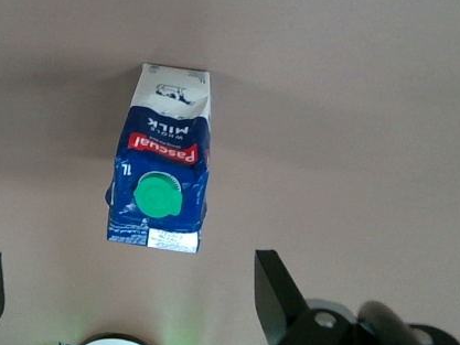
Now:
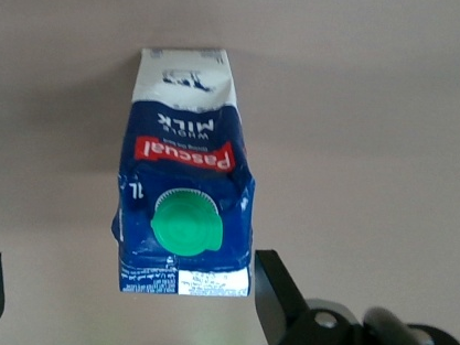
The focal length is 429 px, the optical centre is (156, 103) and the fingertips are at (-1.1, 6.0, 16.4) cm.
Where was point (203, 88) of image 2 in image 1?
[185, 102]
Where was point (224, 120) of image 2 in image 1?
[196, 127]
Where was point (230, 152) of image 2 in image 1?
[195, 151]
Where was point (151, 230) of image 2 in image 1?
[133, 198]
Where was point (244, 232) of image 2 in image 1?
[198, 206]
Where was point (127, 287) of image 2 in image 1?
[112, 237]
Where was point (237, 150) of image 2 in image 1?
[201, 150]
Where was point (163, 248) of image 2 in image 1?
[140, 211]
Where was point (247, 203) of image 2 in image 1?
[202, 186]
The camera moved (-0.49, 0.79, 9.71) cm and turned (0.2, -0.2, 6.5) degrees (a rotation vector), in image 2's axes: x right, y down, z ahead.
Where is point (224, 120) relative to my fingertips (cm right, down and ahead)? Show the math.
Same point in image 1: (196, 127)
Lens distortion: small
Without the rotation = (196, 127) rotated by (-0.2, 0.2, -6.5) degrees = (200, 124)
Disparity in x = 200 - 224 = -24 px
Pixels from centre = 200 - 156 = 44 px
Depth = (focal length * move right - pixels from centre * move ahead) / disparity = (429 * (-0.49) - 44 * 9.71) / (-24) = (-210.21 - 427.24) / (-24) = -637.45 / (-24) = 26.6 cm
Right of the camera = (x - centre x) * depth / focal length = (224 - 156) * 26.6 / 429 = 4.2 cm
Down from the camera = (y - centre y) * depth / focal length = (120 - 103) * 26.6 / 429 = 1.1 cm
Offset = (right, down, depth) - fingertips = (4.2, 1.1, 26.6) - (-1.1, 6.0, 16.4) = (5.3, -4.9, 10.2) cm
Between the fingers? no
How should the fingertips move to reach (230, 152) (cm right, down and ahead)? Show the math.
Same point in image 1: (195, 151)
Lens distortion: small
Without the rotation = (195, 151) rotated by (-0.2, 0.2, -6.5) degrees = (202, 148)
Disparity in x = 202 - 230 = -28 px
Pixels from centre = 202 - 156 = 46 px
Depth = (focal length * move right - pixels from centre * move ahead) / disparity = (429 * (-0.49) - 46 * 9.71) / (-28) = (-210.21 - 446.66) / (-28) = -656.87 / (-28) = 23.5 cm
Right of the camera = (x - centre x) * depth / focal length = (230 - 156) * 23.5 / 429 = 4.1 cm
Down from the camera = (y - centre y) * depth / focal length = (152 - 103) * 23.5 / 429 = 2.7 cm
Offset = (right, down, depth) - fingertips = (4.1, 2.7, 23.5) - (-1.1, 6.0, 16.4) = (5.2, -3.3, 7.1) cm
Between the fingers? no
